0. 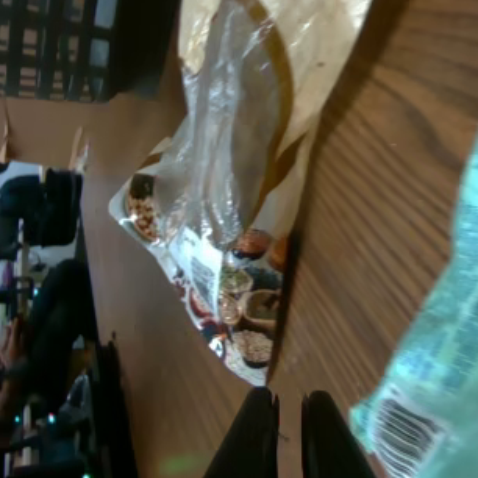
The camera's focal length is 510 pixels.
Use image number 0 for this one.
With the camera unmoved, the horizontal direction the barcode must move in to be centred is left.
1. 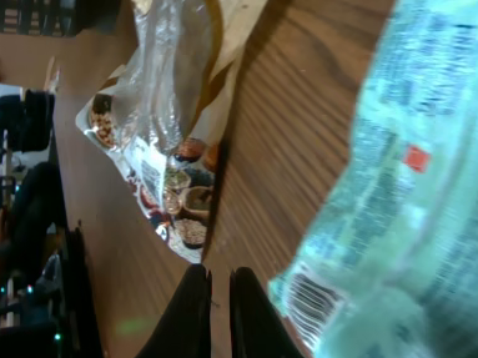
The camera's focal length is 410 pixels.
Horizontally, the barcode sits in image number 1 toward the right.
